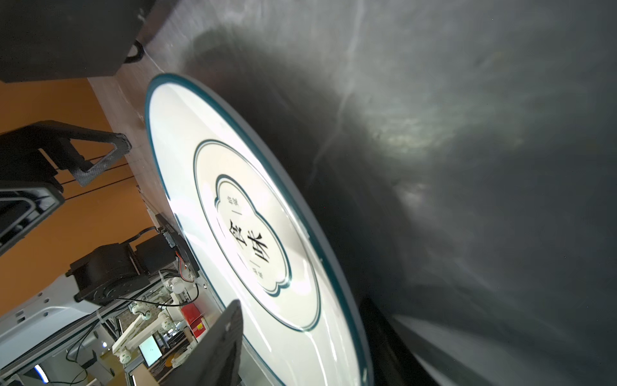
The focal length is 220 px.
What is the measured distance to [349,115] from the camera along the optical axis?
0.066m

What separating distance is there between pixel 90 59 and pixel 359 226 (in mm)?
171

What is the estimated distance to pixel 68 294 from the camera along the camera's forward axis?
337 mm

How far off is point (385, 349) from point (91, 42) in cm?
18.8

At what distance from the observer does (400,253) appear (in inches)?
2.85

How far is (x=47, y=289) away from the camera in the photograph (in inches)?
13.20

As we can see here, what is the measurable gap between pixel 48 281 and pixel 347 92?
0.871 meters

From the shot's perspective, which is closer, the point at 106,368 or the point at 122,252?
the point at 122,252

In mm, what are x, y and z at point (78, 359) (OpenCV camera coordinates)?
(-641, 465, 623)

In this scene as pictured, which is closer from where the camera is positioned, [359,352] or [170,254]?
[359,352]

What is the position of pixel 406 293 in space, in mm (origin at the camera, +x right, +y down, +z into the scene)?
(38, 35, 77)

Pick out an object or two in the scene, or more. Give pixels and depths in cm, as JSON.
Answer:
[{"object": "plate", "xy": [250, 234], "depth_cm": 13.2}]

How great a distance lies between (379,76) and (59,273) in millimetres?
872

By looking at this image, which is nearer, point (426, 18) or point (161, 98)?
point (426, 18)

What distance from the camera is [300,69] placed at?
71 millimetres

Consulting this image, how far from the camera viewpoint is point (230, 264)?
0.181 meters

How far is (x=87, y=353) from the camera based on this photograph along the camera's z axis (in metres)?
0.639

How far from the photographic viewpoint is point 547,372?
0.180ft
